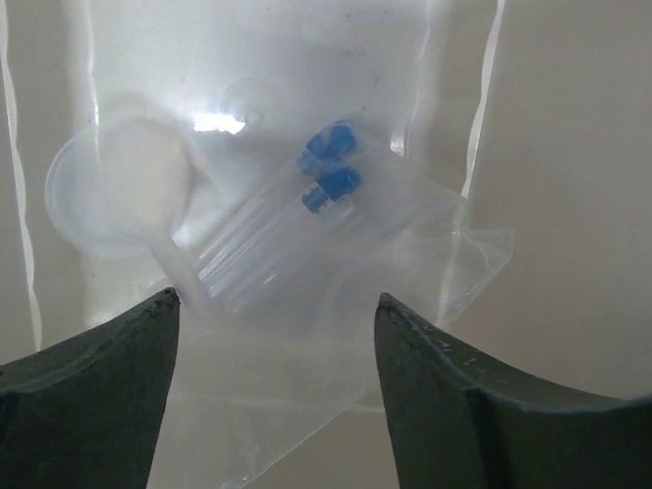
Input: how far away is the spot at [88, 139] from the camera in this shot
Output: Roughly 203 millimeters from the viewpoint.
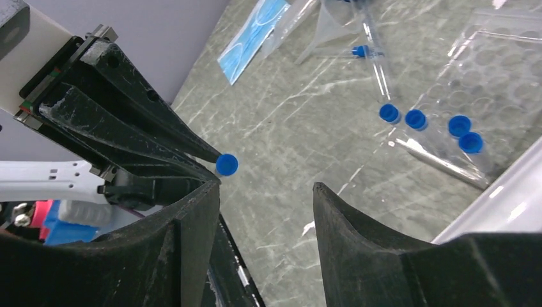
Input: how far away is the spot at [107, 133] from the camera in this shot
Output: Roughly 174 millimeters from the viewpoint.
